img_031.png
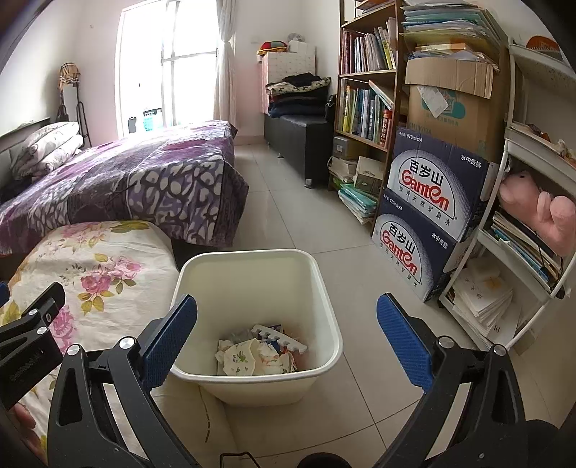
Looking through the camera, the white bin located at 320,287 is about 31.8 cm away.
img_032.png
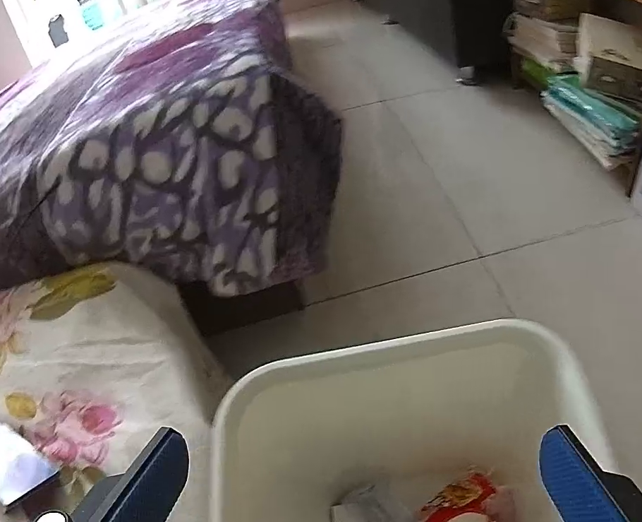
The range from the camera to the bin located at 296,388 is 26.9 cm.
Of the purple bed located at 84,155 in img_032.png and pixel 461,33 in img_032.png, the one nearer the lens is the purple bed located at 84,155 in img_032.png.
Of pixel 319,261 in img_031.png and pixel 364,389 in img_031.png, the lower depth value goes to pixel 364,389 in img_031.png.
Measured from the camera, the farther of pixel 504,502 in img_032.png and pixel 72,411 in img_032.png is pixel 504,502 in img_032.png.
